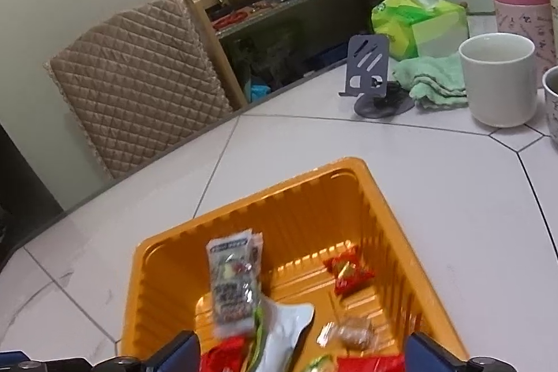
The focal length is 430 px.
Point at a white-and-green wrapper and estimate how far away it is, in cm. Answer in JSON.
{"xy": [271, 362], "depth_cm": 29.0}
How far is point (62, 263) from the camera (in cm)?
53.9
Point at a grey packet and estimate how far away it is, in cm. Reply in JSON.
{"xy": [235, 286], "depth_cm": 33.6}
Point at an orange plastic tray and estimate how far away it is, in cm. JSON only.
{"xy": [379, 205], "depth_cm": 30.4}
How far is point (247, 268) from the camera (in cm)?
34.0
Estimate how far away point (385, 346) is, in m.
0.294
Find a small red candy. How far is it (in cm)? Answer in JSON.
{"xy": [347, 273], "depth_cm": 33.7}
